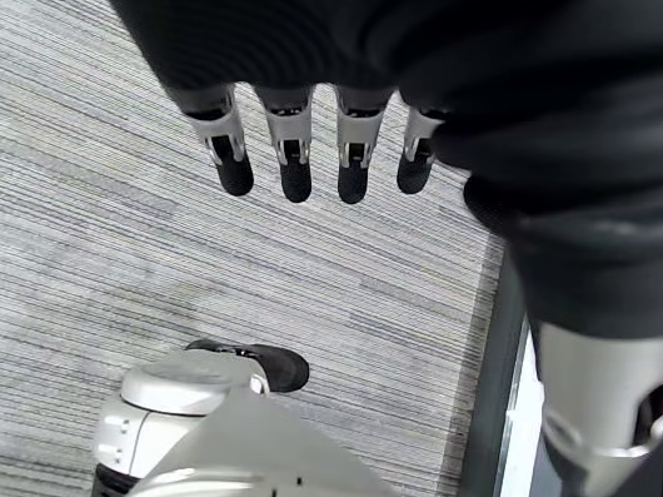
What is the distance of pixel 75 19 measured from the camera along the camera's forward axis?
64.0 centimetres

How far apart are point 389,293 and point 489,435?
282mm

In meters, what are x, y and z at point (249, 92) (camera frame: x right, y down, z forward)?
(-0.136, -0.261, 0.697)

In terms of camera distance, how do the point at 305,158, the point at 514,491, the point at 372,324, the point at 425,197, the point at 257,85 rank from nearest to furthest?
the point at 257,85
the point at 305,158
the point at 514,491
the point at 372,324
the point at 425,197

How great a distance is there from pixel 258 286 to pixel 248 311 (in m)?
0.043

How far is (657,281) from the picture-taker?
6.1 centimetres

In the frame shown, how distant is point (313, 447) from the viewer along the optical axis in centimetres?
15.4

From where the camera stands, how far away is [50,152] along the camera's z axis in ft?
1.944

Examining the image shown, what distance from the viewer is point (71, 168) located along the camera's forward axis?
1.954ft

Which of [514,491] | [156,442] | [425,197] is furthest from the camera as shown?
[425,197]

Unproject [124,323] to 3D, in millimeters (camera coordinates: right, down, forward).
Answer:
(-296, 109, 572)

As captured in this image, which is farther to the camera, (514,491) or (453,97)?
(514,491)

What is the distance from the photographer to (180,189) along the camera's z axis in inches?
24.89

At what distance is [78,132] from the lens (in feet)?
1.994

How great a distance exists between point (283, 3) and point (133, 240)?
0.589m

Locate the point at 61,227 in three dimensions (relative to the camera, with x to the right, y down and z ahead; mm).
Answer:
(-376, -28, 576)

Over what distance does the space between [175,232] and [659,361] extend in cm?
62.2

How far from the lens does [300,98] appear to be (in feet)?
0.518

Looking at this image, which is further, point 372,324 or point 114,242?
point 372,324

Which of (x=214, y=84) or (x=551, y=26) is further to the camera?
(x=214, y=84)

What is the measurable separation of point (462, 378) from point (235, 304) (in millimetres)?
436

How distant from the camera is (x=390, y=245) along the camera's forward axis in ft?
2.363

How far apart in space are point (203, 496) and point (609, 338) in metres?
0.112
